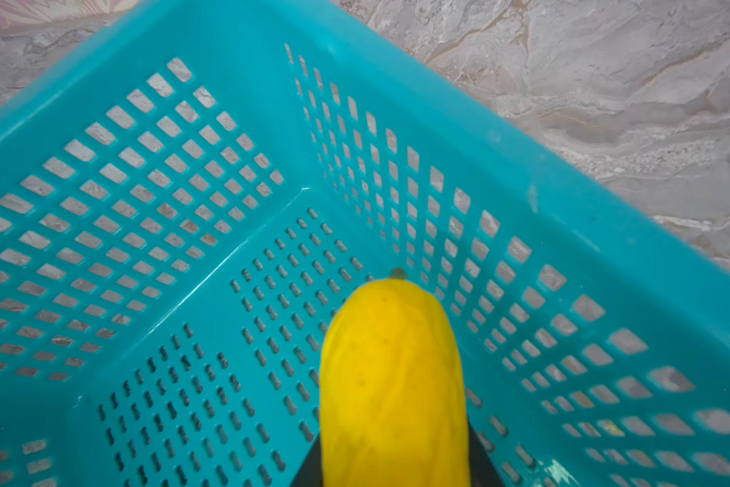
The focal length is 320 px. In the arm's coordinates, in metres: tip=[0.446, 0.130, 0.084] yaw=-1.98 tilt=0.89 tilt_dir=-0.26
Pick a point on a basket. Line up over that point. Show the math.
Basket: at (238, 158)
Going straight down, the gripper lands at: (396, 431)
Error right in the picture ≈ -0.098 m
Error up in the picture ≈ 0.125 m
Picture right, in the arm's axes = (cos(yaw), sin(yaw)) = (cos(-1.98), sin(-1.98)) = (-0.398, -0.917)
Picture up, in the arm's axes = (-sin(yaw), cos(yaw)) = (0.917, -0.398)
Move = error right × picture right + error up × picture up = -0.098 × (-0.398, -0.917) + 0.125 × (0.917, -0.398) = (0.154, 0.040) m
Goal = tip + move = (0.446, 0.130) + (0.154, 0.040) = (0.600, 0.170) m
Length of the move = √(0.154² + 0.040²) = 0.159 m
Lined up to begin with (within 0.02 m)? 0.159 ≥ 0.02, so no
